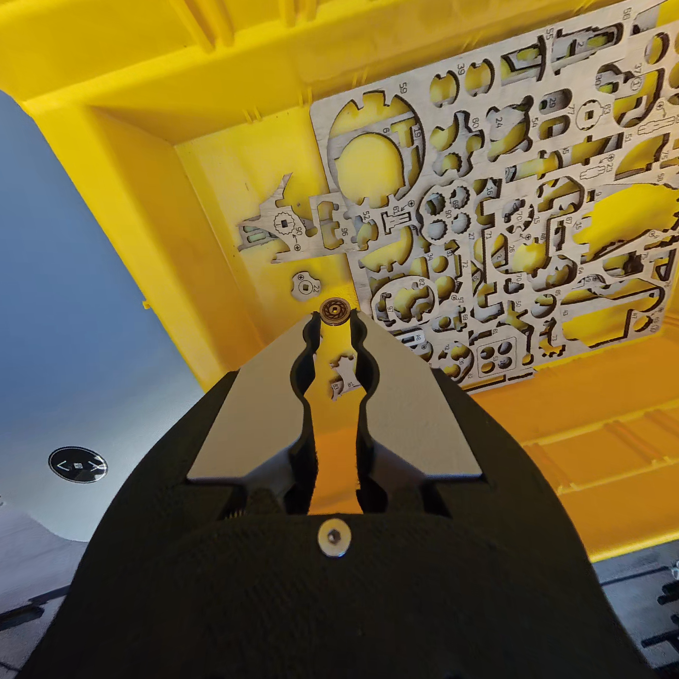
In this image, the depth of pixel column 306, row 331 is roughly 12 centimetres.
A string stretched from pixel column 334, row 106 to pixel column 644, row 341 would measure 25 centimetres.
Pixel column 94, row 458 and pixel column 334, row 106 differ in depth, and the closer of them is pixel column 334, row 106.
